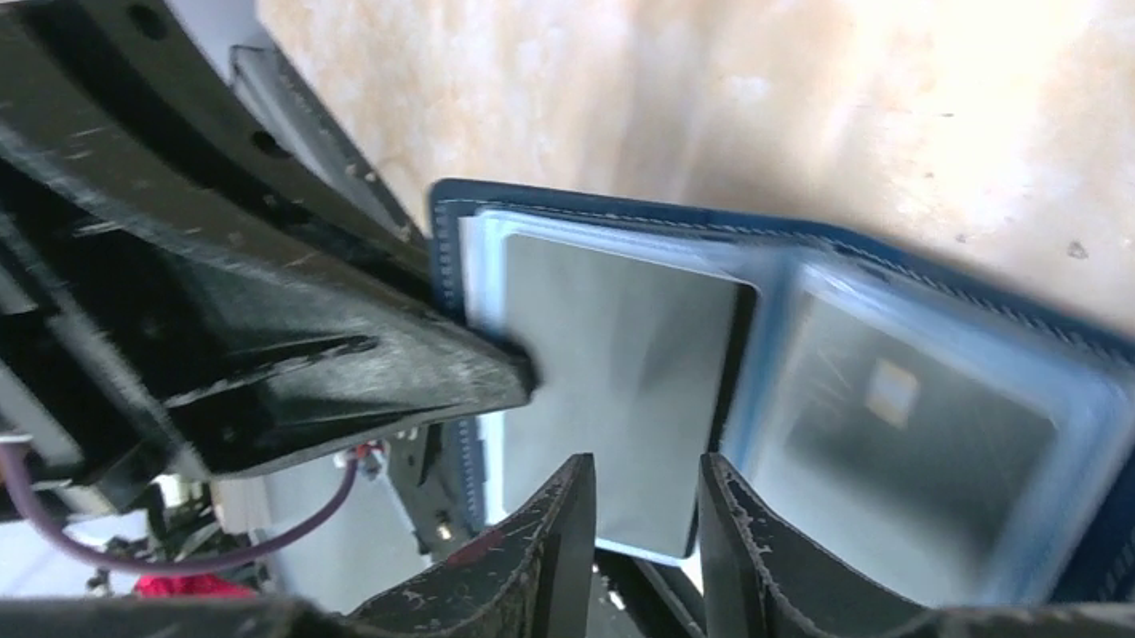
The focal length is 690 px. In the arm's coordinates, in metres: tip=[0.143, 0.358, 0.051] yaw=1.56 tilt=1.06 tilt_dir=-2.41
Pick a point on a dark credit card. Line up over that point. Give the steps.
Dark credit card: at (619, 370)
Spot straight below the gripper: (737, 445)
Gap right in the image ~ -0.013 m
Gap up in the image ~ 0.020 m
Image right, in the arm's axes = (cos(yaw), sin(yaw)) = (cos(1.56), sin(1.56)) = (0.011, 1.000)
Image up, in the arm's axes = (-sin(yaw), cos(yaw)) = (-1.000, 0.011)
Move = gap right * image right + gap up * image up = -0.013 * (0.011, 1.000) + 0.020 * (-1.000, 0.011) = (-0.020, -0.013) m
Target = tip + move = (0.143, 0.358) + (-0.020, -0.013) = (0.123, 0.345) m
Length of the move = sqrt((-0.020)**2 + (-0.013)**2) = 0.024 m
Lined up to begin with (within 0.02 m)? 0.024 >= 0.02, so no
